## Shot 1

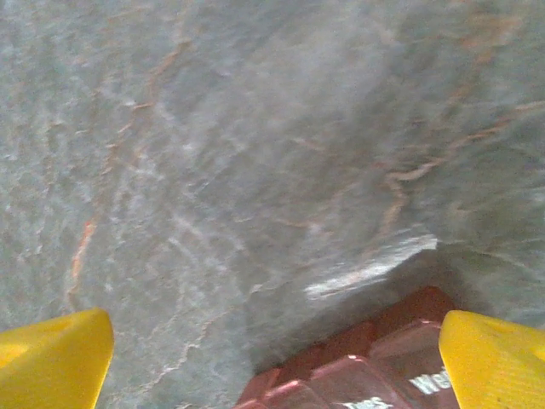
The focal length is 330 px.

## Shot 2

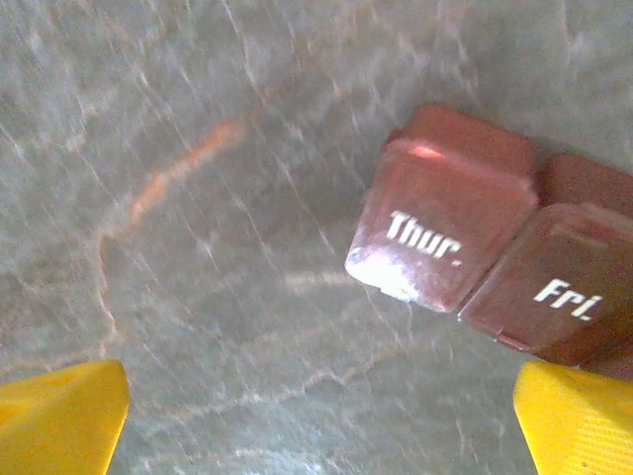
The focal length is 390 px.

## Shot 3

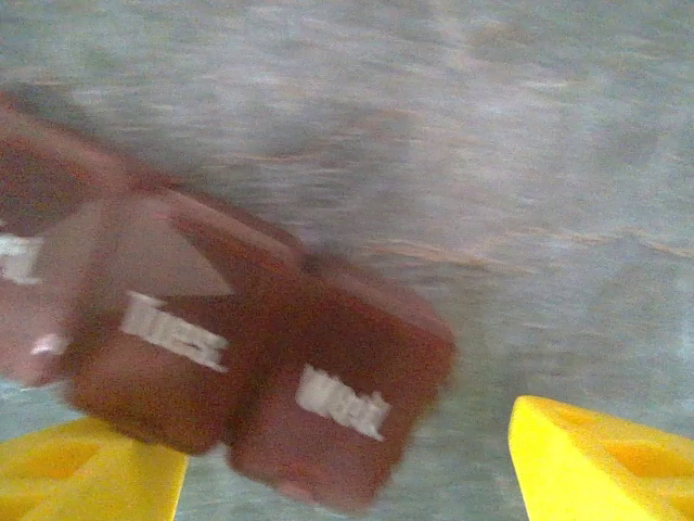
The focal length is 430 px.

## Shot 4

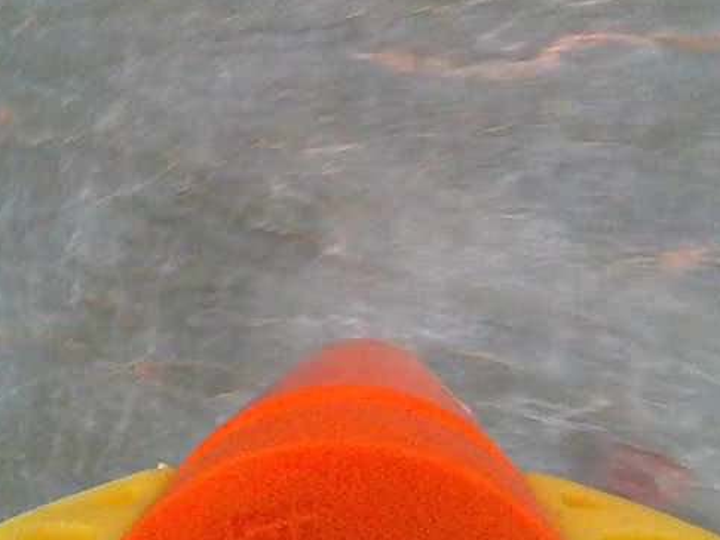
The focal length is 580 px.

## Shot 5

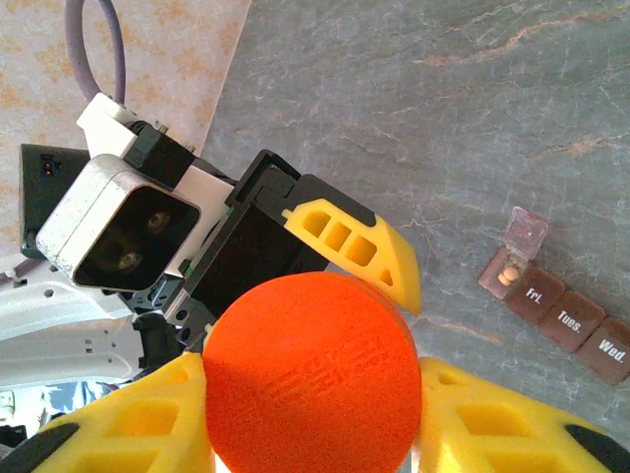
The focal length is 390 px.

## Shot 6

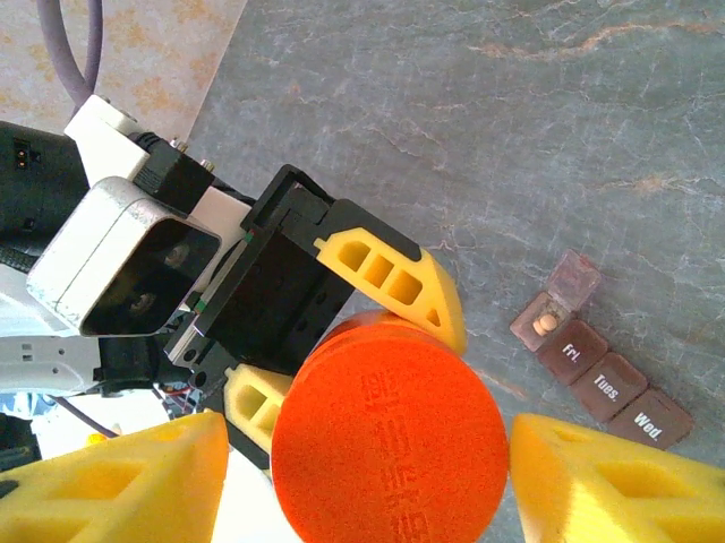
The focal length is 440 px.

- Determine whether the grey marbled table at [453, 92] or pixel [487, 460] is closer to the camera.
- Pixel [487, 460]
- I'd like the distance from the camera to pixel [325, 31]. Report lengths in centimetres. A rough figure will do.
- 48 cm
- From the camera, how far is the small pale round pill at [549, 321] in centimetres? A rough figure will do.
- 30 cm
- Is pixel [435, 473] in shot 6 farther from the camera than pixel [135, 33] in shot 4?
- No
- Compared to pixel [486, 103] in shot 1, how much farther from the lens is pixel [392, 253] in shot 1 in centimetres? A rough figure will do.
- 3 cm
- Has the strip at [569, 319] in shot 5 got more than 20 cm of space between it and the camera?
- Yes
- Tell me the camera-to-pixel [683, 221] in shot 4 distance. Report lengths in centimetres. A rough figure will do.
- 26 cm
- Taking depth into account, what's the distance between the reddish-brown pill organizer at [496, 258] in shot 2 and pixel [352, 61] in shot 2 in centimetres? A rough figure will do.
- 6 cm
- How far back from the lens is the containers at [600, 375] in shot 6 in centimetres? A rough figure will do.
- 27 cm
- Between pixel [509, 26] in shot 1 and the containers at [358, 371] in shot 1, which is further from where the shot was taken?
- The containers at [358, 371] in shot 1
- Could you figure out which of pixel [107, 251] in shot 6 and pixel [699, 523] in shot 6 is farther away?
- Pixel [107, 251] in shot 6
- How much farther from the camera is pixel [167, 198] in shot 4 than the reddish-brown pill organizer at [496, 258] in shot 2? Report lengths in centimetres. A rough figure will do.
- 24 cm
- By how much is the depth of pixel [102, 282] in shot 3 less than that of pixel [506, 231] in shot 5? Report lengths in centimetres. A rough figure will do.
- 23 cm
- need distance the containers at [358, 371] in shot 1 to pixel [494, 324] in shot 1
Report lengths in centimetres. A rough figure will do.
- 5 cm
